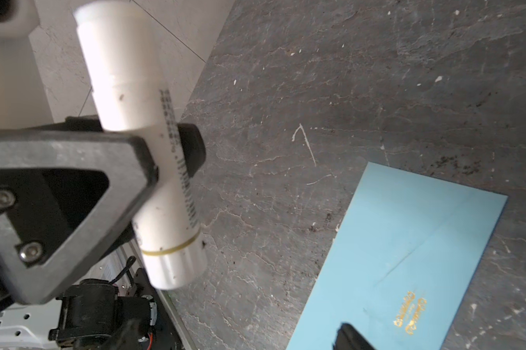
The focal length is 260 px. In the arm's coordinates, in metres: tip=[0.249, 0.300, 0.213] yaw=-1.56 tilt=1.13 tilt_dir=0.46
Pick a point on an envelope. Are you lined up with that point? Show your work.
Envelope: at (406, 254)
Spot straight below the gripper: (389, 331)
Gap right in the picture ≈ 0.029 m
Gap up in the picture ≈ 0.057 m
Picture right, in the arm's axes = (cos(yaw), sin(yaw)) = (cos(-1.56), sin(-1.56)) = (0.011, -1.000)
Picture up, in the arm's axes = (-sin(yaw), cos(yaw)) = (1.000, 0.011)
Move = gap right × picture right + gap up × picture up = 0.029 × (0.011, -1.000) + 0.057 × (1.000, 0.011) = (0.057, -0.028) m
Goal = tip + move = (0.249, 0.300) + (0.057, -0.028) = (0.306, 0.272) m
Length of the move = √(0.057² + (-0.028)²) = 0.064 m
Lined up (within 0.02 m)? 0.064 ≥ 0.02, so no
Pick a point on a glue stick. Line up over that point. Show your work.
Glue stick: at (139, 133)
Spot straight below the gripper: (389, 331)
Gap right in the picture ≈ 0.004 m
Gap up in the picture ≈ 0.053 m
Picture right, in the arm's axes = (cos(yaw), sin(yaw)) = (cos(-1.56), sin(-1.56)) = (0.011, -1.000)
Picture up, in the arm's axes = (-sin(yaw), cos(yaw)) = (1.000, 0.011)
Move = gap right × picture right + gap up × picture up = 0.004 × (0.011, -1.000) + 0.053 × (1.000, 0.011) = (0.053, -0.003) m
Goal = tip + move = (0.249, 0.300) + (0.053, -0.003) = (0.302, 0.297) m
Length of the move = √(0.053² + (-0.003)²) = 0.053 m
Lined up to begin with (within 0.02 m)? 0.053 ≥ 0.02, so no
